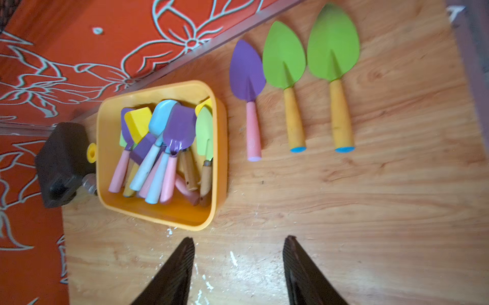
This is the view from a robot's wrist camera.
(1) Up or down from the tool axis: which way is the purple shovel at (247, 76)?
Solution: Up
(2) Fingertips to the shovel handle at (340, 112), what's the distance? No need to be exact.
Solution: 0.23 metres
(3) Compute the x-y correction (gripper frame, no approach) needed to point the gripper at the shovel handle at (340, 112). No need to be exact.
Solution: 0.14 metres right / 0.02 metres up
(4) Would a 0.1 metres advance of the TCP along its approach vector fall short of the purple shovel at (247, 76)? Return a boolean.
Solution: True
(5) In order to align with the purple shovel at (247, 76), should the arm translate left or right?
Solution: Right
